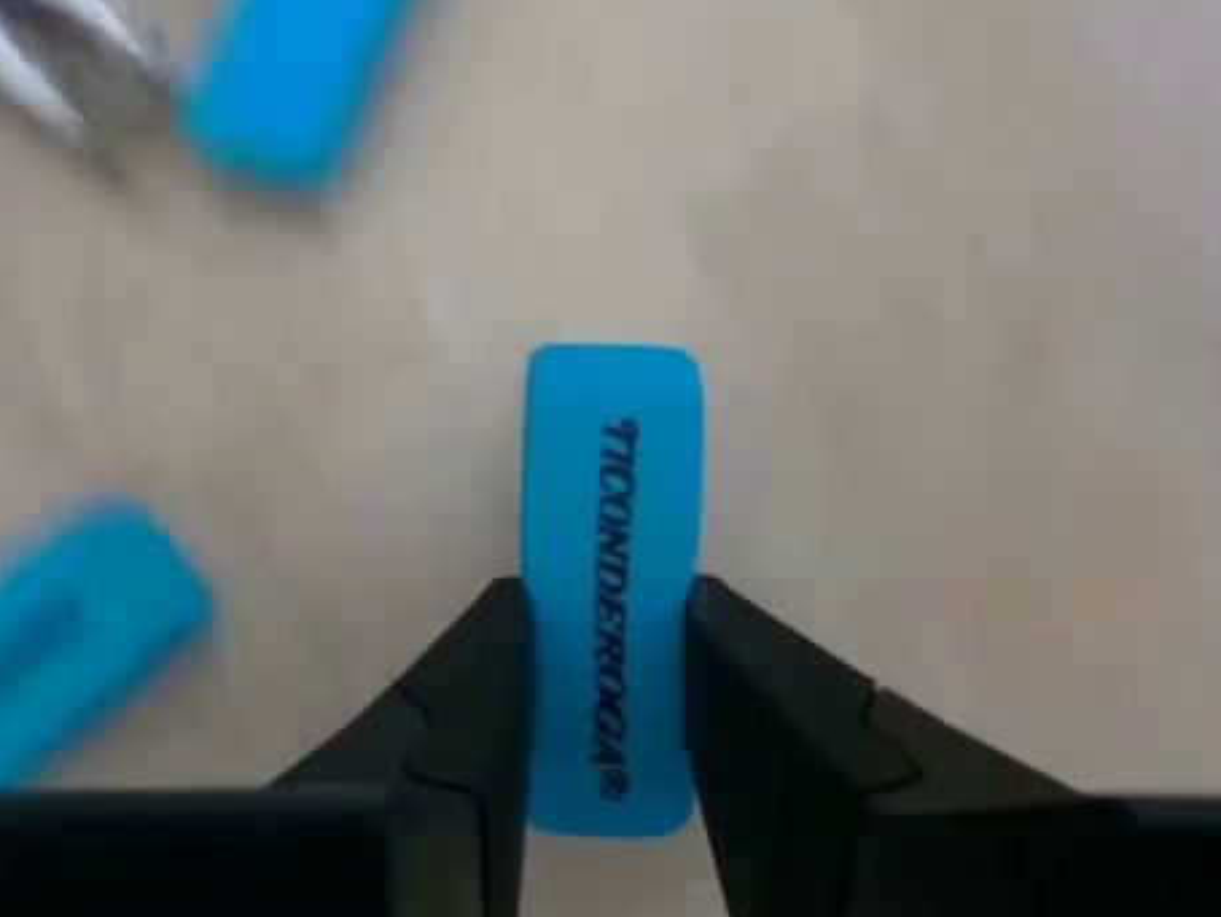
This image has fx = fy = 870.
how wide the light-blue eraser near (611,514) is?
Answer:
1.9cm
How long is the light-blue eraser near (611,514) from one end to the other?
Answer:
5.6cm
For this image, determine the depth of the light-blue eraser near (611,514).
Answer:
9.9cm
